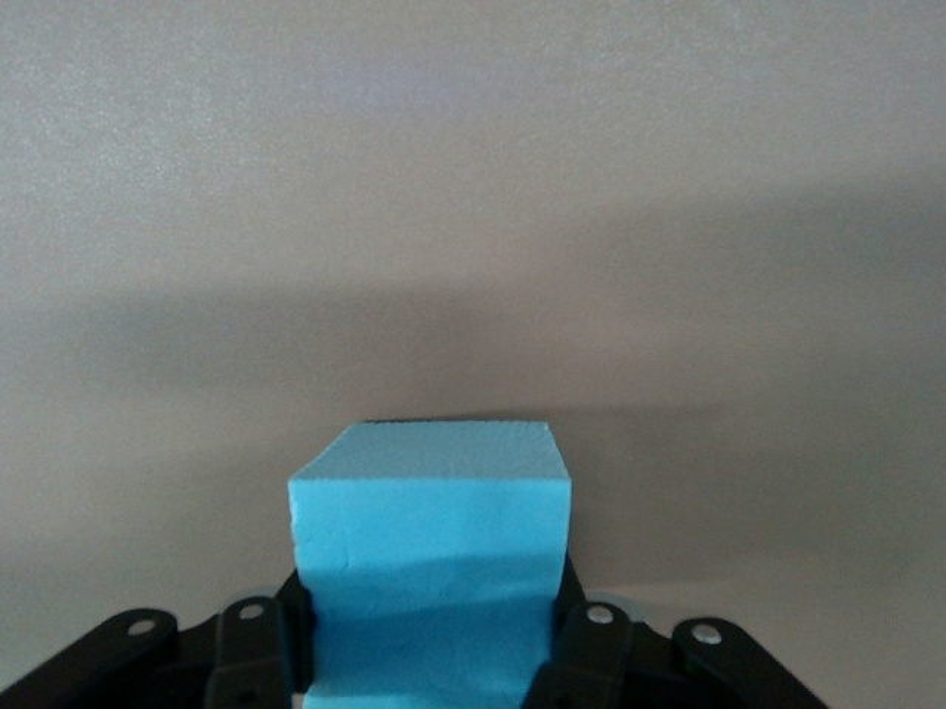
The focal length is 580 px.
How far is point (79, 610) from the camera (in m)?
0.20
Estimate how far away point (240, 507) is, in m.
0.18
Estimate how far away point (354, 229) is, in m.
0.16
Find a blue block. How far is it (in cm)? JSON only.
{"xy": [432, 523], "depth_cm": 11.8}
